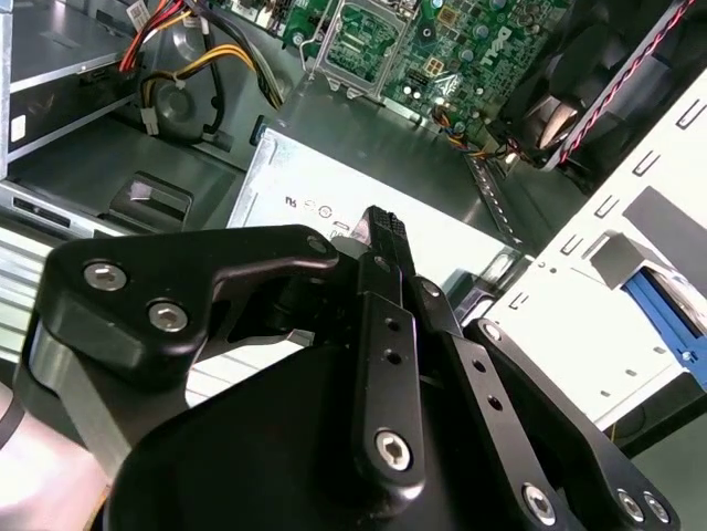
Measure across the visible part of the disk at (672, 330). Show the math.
Real size ≈ 2.2 cm
Edge pixels: (663, 339), (687, 317)
Size in the image = √((687 - 663)² + (339 - 317)²) = 33 px
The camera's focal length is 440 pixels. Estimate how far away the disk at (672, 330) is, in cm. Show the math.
Distance = focal length × real size / size in the image = 440 × 2.2 / 33 = 29.3 cm
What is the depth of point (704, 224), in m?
0.369
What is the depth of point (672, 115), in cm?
16.6
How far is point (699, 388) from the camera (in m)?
1.648
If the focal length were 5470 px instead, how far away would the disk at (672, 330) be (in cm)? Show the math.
Distance = focal length × real size / size in the image = 5470 × 2.2 / 33 = 364.7 cm
